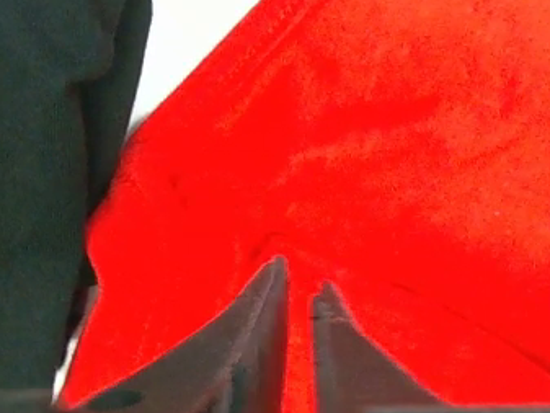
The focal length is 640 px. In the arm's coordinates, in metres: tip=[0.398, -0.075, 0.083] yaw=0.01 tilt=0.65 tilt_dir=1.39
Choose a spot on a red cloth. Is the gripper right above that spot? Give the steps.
Red cloth: pixel (529, 111)
Going straight down, the gripper lands at: (272, 231)
Gap right in the picture ≈ 0.087 m
Gap up in the picture ≈ 0.036 m
Picture right, in the arm's axes = (cos(yaw), sin(yaw)) = (cos(0.01), sin(0.01)) = (1.000, 0.010)
Picture up, in the arm's axes = (-sin(yaw), cos(yaw)) = (-0.010, 1.000)
Move = gap right × picture right + gap up × picture up = 0.087 × (1.000, 0.010) + 0.036 × (-0.010, 1.000) = (0.087, 0.037) m
Goal = tip + move = (0.398, -0.075) + (0.087, 0.037) = (0.485, -0.038) m
Distance to move = √(0.087² + 0.037²) = 0.095 m
Lined up (within 0.02 m)? 0.095 ≥ 0.02, so no
